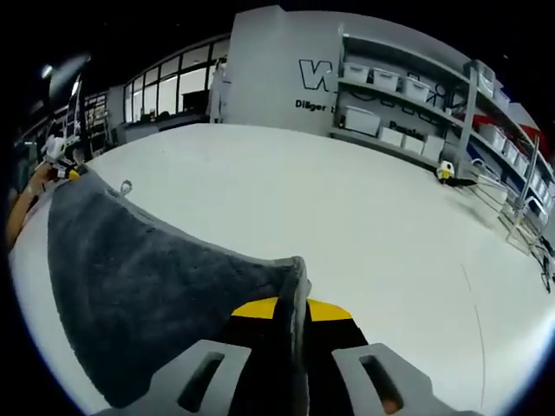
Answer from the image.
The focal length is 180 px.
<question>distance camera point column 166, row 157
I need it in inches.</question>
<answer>15.1</answer>
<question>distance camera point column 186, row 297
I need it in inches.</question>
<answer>4.1</answer>
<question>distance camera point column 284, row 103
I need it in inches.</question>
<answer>86.6</answer>
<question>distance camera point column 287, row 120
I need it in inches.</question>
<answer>91.1</answer>
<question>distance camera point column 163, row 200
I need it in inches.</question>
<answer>8.5</answer>
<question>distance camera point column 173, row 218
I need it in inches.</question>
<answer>7.4</answer>
